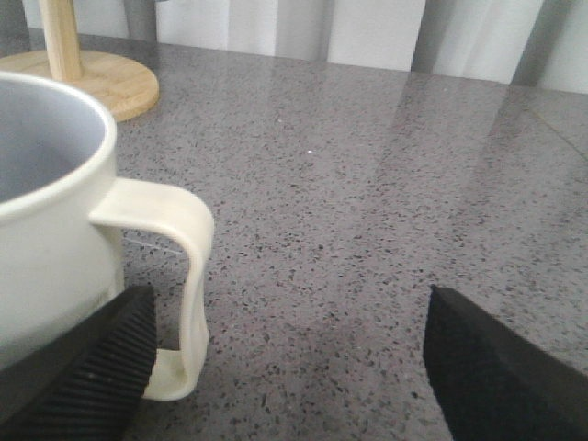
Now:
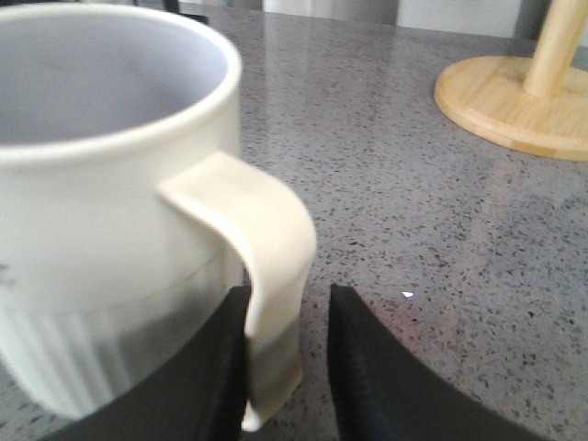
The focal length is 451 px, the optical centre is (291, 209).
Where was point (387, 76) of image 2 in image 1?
out of view
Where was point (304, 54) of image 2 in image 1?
out of view
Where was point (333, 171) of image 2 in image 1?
out of view
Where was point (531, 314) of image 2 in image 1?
out of view
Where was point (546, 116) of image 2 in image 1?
hidden
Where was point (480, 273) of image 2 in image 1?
out of view
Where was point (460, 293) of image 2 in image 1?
out of view
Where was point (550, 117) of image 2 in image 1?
hidden
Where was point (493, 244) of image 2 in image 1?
out of view
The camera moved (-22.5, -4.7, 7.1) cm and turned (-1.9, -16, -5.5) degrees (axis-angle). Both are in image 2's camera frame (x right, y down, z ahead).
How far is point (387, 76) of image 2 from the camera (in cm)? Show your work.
Same point in image 1: out of view, so can't triangulate
Depth by eye ≈ 35.0 cm
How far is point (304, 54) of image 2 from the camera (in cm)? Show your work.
Same point in image 1: out of view, so can't triangulate
Depth by eye ≈ 38.0 cm
